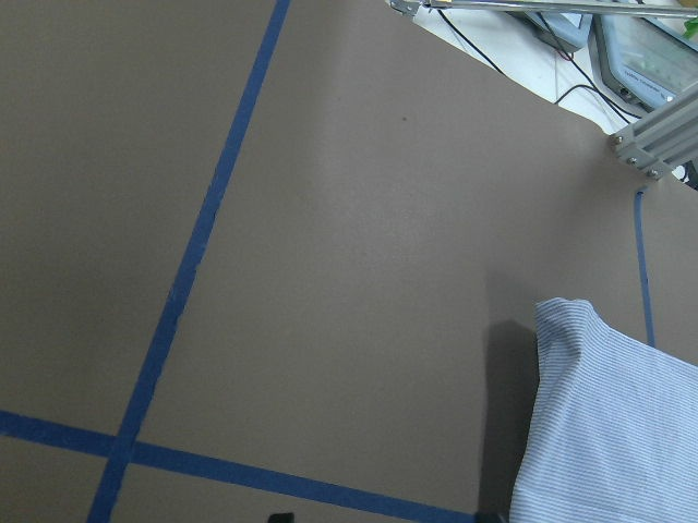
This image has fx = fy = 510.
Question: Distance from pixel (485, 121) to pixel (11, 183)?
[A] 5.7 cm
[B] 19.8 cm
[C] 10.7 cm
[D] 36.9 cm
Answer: [D]

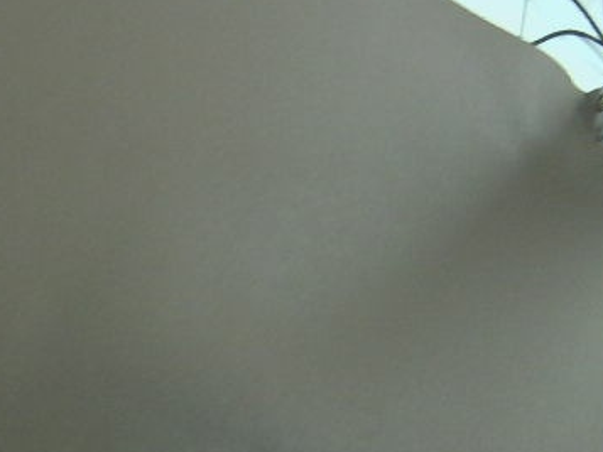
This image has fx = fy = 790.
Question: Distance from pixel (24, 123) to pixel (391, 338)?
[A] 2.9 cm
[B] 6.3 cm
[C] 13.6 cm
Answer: [C]

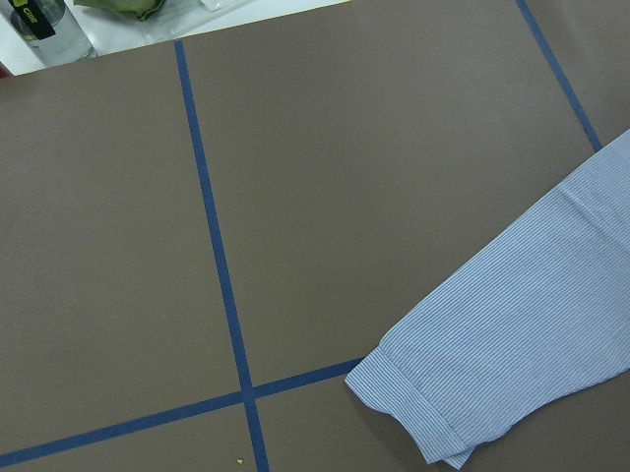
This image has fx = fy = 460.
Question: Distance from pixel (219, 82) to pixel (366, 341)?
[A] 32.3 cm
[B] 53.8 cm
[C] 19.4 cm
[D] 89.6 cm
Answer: [A]

